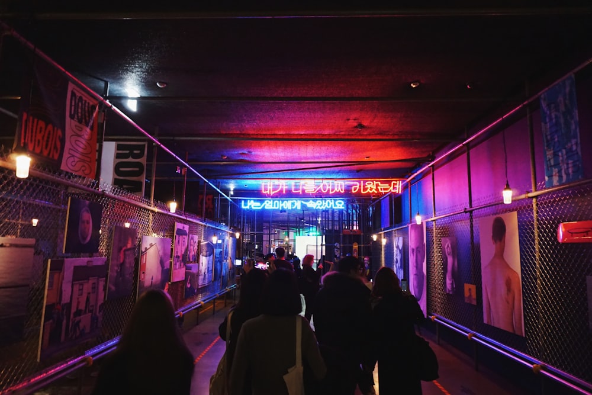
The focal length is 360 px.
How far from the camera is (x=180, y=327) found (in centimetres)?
884

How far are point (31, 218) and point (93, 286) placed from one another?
1160 millimetres

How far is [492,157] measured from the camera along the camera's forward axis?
685 centimetres

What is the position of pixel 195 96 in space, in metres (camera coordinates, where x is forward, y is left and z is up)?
(6.44, 1.82, 1.81)

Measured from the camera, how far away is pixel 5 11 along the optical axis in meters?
4.08

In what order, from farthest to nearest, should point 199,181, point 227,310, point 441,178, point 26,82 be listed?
point 199,181, point 227,310, point 441,178, point 26,82

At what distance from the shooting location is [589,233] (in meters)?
4.06

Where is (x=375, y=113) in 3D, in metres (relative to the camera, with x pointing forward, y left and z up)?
(7.21, -1.61, 1.70)

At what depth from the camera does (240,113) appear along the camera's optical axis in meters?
7.34

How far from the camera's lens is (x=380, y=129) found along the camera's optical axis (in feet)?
27.3

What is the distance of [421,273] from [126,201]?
23.6ft

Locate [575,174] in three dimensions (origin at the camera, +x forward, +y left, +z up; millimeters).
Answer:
(4102, -3211, 265)

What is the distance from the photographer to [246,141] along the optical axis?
30.4 ft

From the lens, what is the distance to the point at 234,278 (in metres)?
15.7

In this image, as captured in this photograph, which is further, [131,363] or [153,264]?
[153,264]

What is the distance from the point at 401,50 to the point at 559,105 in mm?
2072

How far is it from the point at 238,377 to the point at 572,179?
4.24 meters

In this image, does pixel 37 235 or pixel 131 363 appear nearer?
pixel 131 363

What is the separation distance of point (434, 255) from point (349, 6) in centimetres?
655

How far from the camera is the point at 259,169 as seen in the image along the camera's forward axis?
12.7 meters

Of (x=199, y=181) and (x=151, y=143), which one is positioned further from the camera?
(x=199, y=181)

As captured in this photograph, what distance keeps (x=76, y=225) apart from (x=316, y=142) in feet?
20.0

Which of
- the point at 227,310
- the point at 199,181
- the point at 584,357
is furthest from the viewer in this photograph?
the point at 199,181
